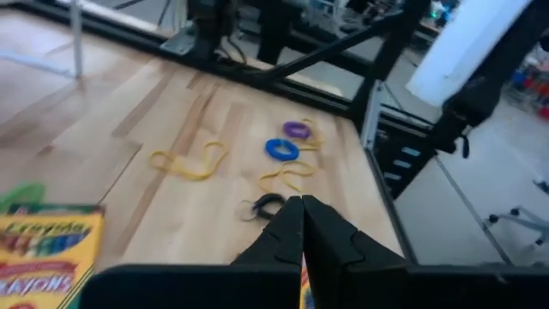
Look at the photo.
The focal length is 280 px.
If I'm looking through this camera, how far away is the spot at pixel (500, 166)? Tell me briefly.
That's 3.089 metres.
What's the spatial distance between the spot at pixel (226, 75) and the spot at pixel (233, 98)? Tell me briefly.
Just about 0.082 metres.
Distance of the spot at pixel (393, 45) from the lens? Tell me briefly.
Approximately 0.551 metres.
What's the camera's distance to the spot at pixel (226, 75)? Tell me briefly.
The depth is 0.591 metres.
Between the spot at pixel (285, 114) and the spot at pixel (510, 122), which is nearer the lens? Tell me briefly.
That's the spot at pixel (285, 114).
Checking: how far is the spot at pixel (393, 45) from the spot at pixel (510, 122)? Tell me briefly.
roughly 5.619 metres
